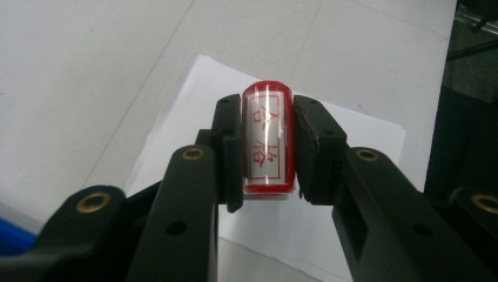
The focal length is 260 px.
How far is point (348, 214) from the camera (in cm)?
7.8
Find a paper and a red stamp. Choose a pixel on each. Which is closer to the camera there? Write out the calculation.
Paper: pixel (377, 139), depth ≈ 17.3 cm
Red stamp: pixel (268, 141), depth ≈ 10.3 cm
Compare the depths: 10.3 < 17.3
Closer: red stamp
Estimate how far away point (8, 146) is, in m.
0.155
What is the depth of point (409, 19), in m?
0.209
